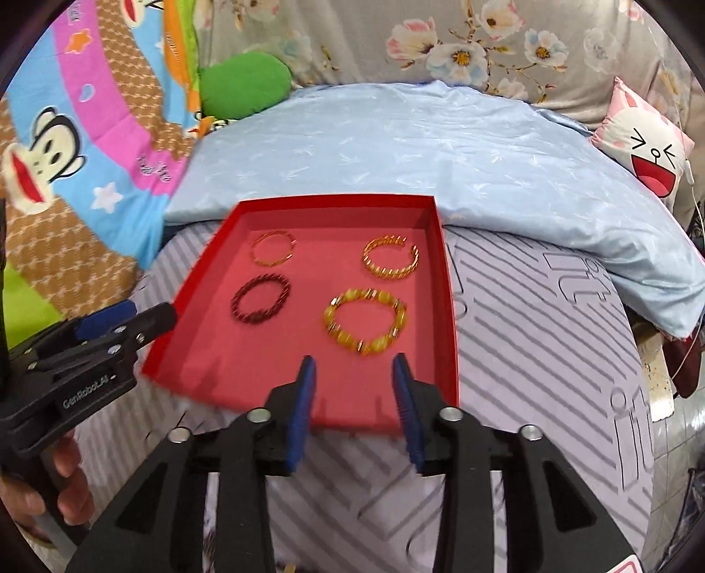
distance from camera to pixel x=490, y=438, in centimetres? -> 6.8cm
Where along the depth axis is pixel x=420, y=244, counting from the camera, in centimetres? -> 29.7cm
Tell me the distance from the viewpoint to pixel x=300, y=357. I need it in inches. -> 8.9in
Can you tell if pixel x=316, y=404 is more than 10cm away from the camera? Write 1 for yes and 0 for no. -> 1
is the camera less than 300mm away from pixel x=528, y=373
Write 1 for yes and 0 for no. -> 1
